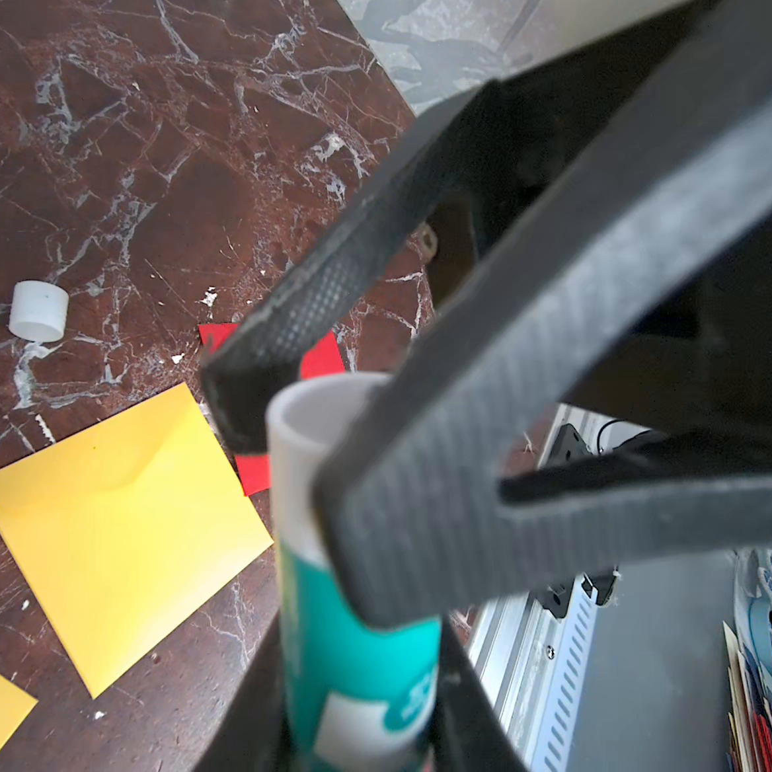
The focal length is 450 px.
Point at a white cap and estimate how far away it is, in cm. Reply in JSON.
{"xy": [40, 302], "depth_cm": 22.8}
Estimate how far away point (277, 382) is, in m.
0.069
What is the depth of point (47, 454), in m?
0.226
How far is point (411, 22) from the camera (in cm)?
60.4
